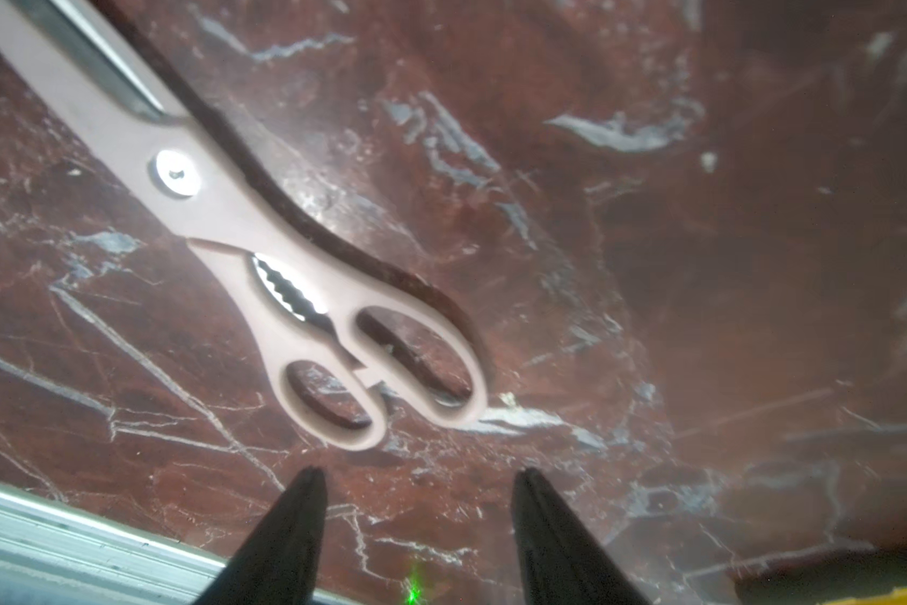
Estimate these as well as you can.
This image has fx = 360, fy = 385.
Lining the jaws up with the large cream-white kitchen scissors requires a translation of 9 cm left and 10 cm up.
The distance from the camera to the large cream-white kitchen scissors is 9 cm.
